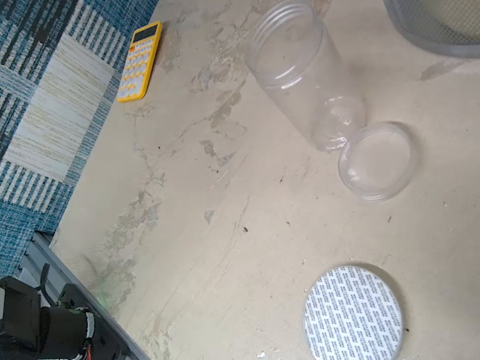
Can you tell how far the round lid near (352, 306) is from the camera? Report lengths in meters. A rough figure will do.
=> 0.28 m
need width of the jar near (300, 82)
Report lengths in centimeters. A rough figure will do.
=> 6 cm
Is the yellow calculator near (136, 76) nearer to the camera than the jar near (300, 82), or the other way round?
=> the jar
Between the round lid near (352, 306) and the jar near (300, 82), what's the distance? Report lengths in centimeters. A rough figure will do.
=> 17 cm
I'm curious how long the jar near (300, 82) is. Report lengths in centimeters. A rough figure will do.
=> 13 cm
